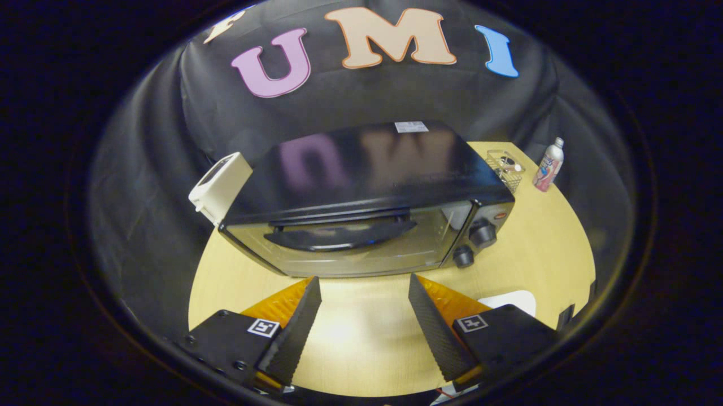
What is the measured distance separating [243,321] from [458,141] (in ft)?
0.99

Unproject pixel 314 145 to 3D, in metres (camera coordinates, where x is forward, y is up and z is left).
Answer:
(0.259, 0.115, 0.080)

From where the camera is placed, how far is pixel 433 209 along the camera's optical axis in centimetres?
15.3

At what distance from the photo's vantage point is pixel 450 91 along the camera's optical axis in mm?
423

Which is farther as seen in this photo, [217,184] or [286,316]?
[217,184]

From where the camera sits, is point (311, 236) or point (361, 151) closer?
point (311, 236)

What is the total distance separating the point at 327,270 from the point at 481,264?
27.8 centimetres

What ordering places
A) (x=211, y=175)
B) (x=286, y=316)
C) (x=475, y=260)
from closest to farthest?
(x=286, y=316) < (x=475, y=260) < (x=211, y=175)

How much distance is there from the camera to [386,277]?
0.30 meters

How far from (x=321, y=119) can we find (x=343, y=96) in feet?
0.40

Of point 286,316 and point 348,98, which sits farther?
point 348,98

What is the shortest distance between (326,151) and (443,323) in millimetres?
248

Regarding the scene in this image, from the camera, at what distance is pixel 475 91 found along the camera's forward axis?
1.326 feet

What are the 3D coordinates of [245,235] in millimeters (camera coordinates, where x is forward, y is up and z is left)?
(178, -33, 139)

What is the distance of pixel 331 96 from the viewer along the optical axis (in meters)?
0.47

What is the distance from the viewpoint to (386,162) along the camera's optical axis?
198 mm

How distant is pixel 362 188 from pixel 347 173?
34 millimetres

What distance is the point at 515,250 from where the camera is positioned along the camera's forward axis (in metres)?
0.29

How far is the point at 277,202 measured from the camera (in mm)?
179

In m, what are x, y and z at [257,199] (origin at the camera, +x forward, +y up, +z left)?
(0.187, 0.015, 0.126)

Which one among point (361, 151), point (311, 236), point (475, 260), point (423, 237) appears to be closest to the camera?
point (311, 236)

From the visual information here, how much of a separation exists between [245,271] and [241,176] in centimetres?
32.2

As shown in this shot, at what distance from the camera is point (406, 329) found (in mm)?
231
